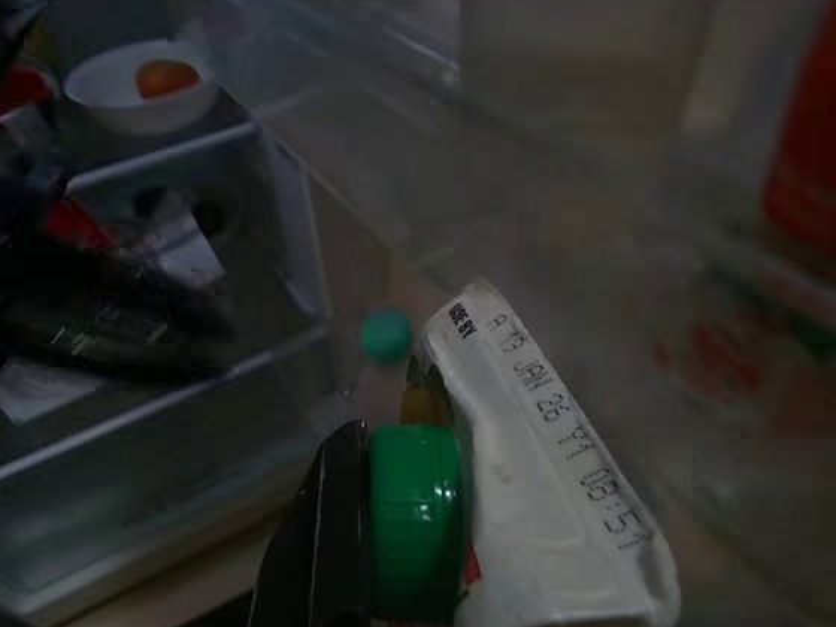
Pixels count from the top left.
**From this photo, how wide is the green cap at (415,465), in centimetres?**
1.2

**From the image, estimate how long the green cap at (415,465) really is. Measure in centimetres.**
2.5

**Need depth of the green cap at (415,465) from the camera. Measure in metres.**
0.082

